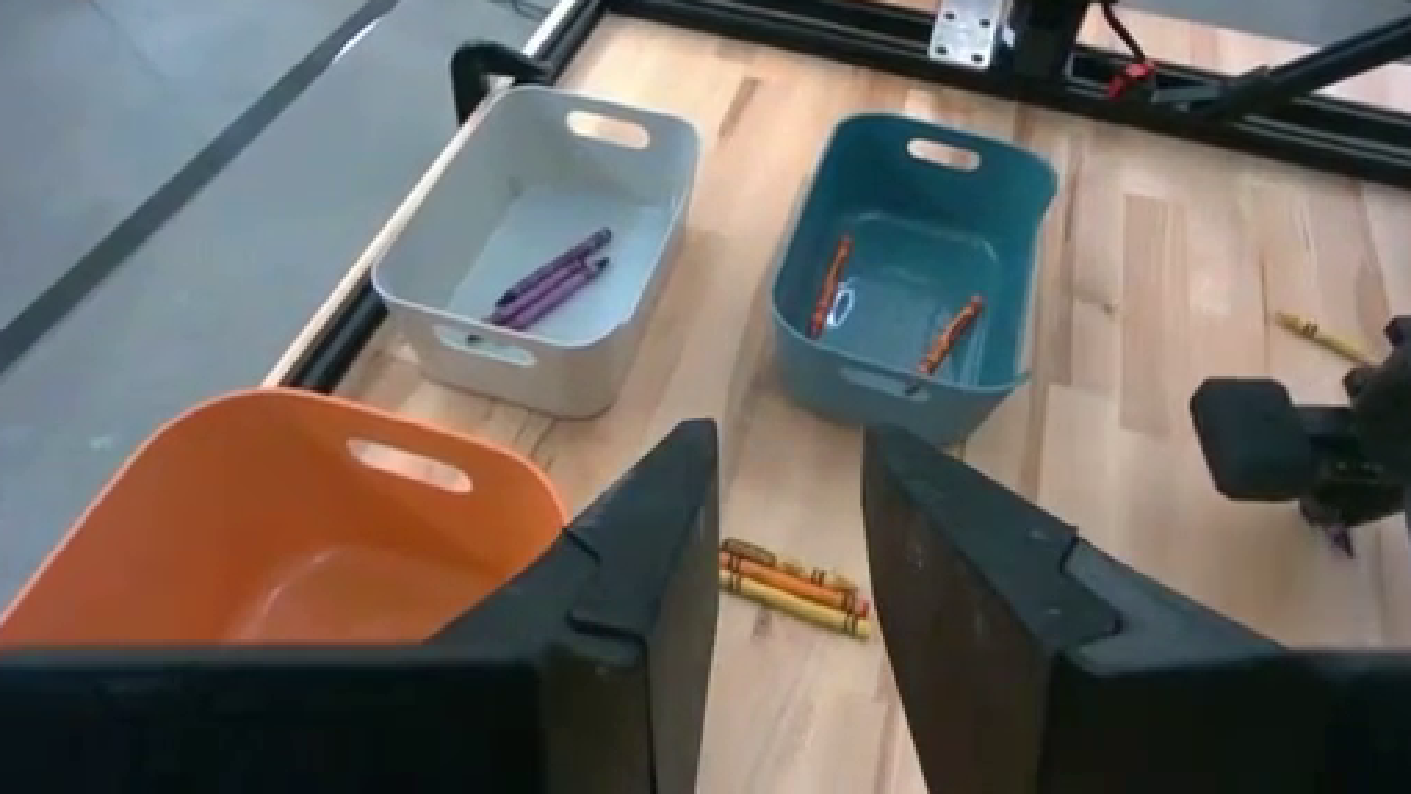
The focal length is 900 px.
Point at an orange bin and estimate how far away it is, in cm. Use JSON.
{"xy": [308, 518], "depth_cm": 43.3}
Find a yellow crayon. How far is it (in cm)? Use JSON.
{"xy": [831, 618], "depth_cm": 44.4}
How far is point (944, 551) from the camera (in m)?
0.078
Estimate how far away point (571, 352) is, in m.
0.459
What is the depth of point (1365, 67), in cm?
63.4
